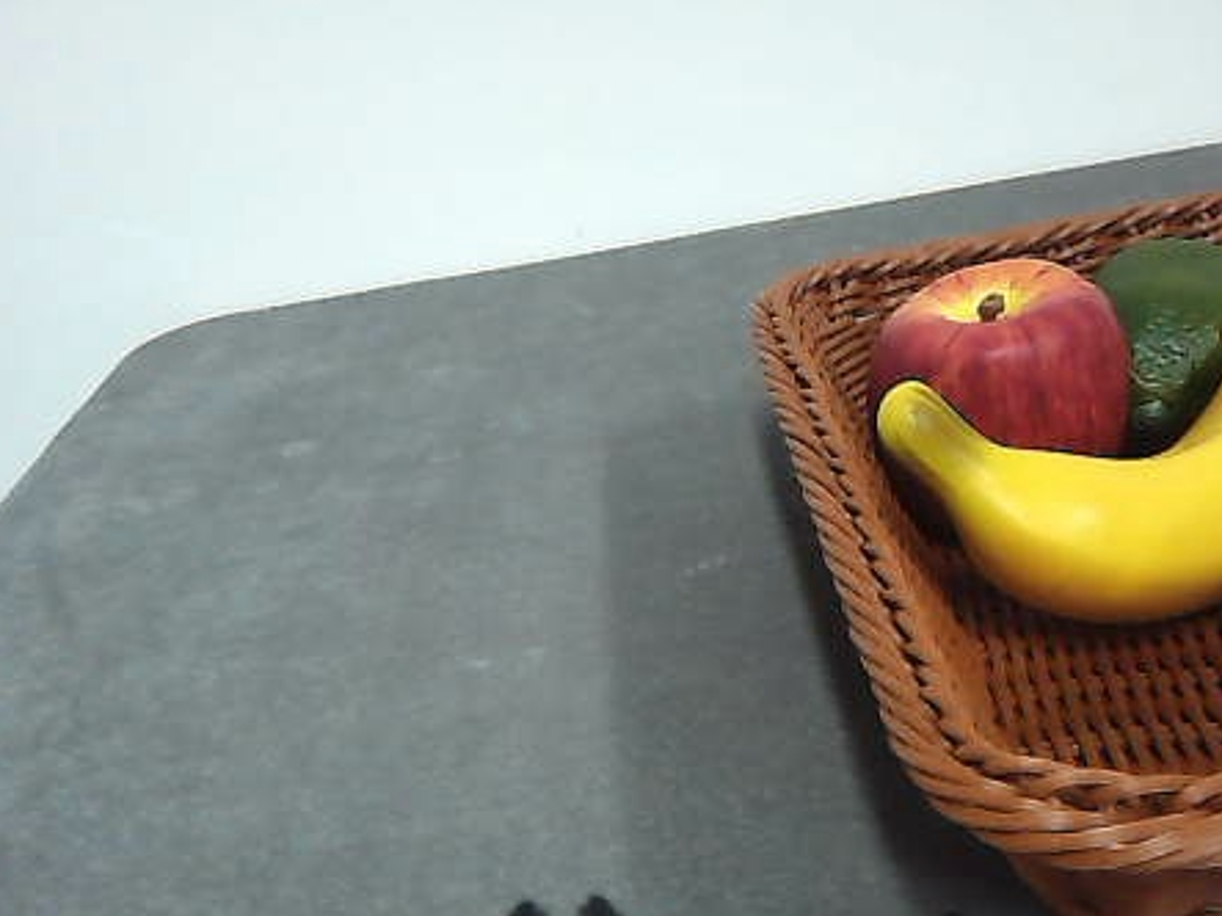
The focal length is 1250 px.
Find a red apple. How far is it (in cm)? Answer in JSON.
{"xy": [1019, 337], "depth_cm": 32.4}
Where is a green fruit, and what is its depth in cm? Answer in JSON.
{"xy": [1184, 296], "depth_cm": 35.9}
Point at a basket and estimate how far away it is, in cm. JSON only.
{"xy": [1104, 779], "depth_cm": 20.2}
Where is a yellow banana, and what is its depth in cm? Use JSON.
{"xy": [1165, 536], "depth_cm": 28.9}
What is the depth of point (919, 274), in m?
0.42
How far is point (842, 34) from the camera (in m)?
0.65
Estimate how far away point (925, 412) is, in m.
0.29
